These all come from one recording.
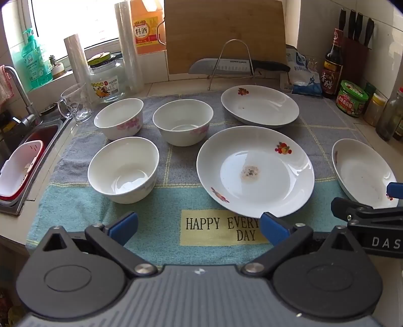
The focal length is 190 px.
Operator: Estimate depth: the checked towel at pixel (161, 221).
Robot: About 24.9 cm.
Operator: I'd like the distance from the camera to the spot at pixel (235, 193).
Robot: About 26.6 cm.
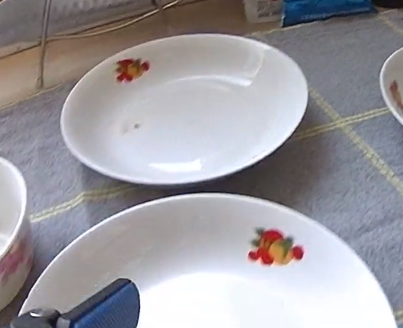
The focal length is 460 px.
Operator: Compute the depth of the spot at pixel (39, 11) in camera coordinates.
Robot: About 39.9 cm.
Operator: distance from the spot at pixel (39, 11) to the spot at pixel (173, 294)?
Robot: About 29.8 cm.
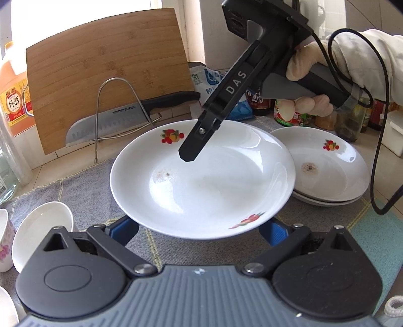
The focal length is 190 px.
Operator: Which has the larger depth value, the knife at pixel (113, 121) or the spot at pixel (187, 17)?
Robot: The spot at pixel (187, 17).
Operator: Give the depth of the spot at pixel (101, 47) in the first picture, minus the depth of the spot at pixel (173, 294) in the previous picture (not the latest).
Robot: 30.0 cm.
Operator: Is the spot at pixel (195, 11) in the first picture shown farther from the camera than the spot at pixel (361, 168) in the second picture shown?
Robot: Yes.
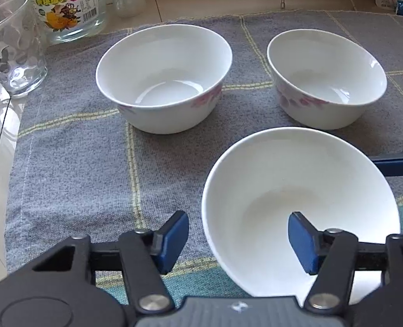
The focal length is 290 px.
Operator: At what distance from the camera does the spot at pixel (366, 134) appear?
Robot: About 23.8 cm.
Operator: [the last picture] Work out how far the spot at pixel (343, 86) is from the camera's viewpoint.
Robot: About 25.5 cm.
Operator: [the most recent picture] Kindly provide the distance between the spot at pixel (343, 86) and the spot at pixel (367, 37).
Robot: About 17.0 cm.
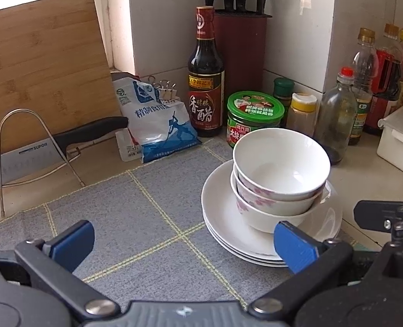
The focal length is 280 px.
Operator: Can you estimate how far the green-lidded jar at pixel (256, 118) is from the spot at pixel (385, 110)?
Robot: About 33.2 cm.
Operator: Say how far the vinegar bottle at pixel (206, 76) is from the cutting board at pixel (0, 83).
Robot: About 33.5 cm.
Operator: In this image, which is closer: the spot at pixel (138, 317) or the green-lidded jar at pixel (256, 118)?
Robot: The spot at pixel (138, 317).
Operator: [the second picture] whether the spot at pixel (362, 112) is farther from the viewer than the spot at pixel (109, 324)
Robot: Yes.
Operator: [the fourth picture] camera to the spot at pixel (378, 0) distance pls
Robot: About 41.9 cm.
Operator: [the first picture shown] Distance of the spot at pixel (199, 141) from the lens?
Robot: About 33.5 cm.
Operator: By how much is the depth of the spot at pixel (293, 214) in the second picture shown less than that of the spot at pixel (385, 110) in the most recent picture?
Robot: 29.6 cm.
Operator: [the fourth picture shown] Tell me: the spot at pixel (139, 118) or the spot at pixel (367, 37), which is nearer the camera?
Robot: The spot at pixel (139, 118).
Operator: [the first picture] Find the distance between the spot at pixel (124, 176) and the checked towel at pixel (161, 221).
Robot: About 10.1 cm.
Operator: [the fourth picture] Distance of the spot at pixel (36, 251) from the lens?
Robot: About 18.1 cm.
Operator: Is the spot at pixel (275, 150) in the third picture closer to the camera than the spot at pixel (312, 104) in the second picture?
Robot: Yes.
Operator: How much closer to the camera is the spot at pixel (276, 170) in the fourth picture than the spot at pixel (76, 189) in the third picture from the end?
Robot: 10.7 cm.
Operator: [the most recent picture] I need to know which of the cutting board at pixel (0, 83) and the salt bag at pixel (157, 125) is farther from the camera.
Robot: The salt bag.
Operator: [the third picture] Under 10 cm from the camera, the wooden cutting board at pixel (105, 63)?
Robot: No.
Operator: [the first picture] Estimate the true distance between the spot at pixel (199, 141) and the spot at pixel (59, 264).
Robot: About 30.2 cm.
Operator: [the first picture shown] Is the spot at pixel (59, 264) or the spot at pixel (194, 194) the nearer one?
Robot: The spot at pixel (59, 264).
